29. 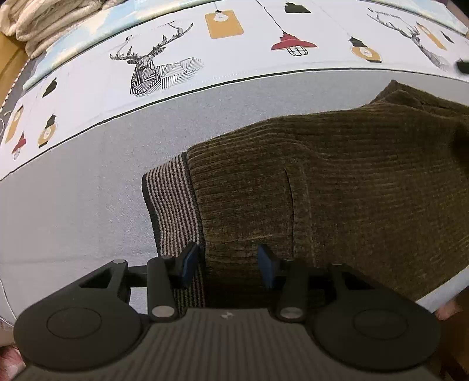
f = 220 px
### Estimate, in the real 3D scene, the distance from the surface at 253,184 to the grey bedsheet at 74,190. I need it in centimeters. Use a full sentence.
The distance of the surface at 253,184 from the grey bedsheet at 74,190 is about 25.9 centimeters.

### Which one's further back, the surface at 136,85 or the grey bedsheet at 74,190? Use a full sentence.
Between the surface at 136,85 and the grey bedsheet at 74,190, the more distant from the lens is the surface at 136,85.

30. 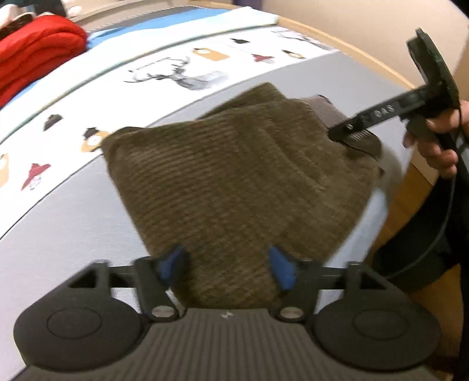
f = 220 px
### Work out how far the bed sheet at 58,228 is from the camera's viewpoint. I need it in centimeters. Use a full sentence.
The distance between the lens and the bed sheet at 58,228 is 21.3 centimeters.

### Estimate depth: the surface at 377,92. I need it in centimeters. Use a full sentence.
In this image, the depth of the surface at 377,92 is roughly 47.3 centimeters.

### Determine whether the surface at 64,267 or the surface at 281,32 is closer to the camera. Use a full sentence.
Between the surface at 64,267 and the surface at 281,32, the one that comes first in depth is the surface at 64,267.

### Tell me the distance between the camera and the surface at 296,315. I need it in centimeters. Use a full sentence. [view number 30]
The surface at 296,315 has a depth from the camera of 5.8 centimeters.

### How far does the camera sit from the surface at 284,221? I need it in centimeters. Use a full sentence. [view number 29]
The distance from the camera to the surface at 284,221 is 13.9 centimeters.

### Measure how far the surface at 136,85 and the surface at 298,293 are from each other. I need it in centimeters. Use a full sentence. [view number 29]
Measured point to point, the surface at 136,85 and the surface at 298,293 are 34.9 centimeters apart.

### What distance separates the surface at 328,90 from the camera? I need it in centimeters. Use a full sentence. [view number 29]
The range from the camera to the surface at 328,90 is 24.1 centimeters.

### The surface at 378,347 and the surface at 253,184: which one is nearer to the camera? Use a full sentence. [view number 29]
Weighing the surface at 378,347 against the surface at 253,184 for camera distance, the nearer is the surface at 378,347.

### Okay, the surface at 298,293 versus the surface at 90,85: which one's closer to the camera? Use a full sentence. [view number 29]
Weighing the surface at 298,293 against the surface at 90,85 for camera distance, the nearer is the surface at 298,293.

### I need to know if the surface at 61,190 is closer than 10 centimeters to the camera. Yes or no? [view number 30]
no

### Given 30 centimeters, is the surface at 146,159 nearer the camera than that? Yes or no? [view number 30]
yes

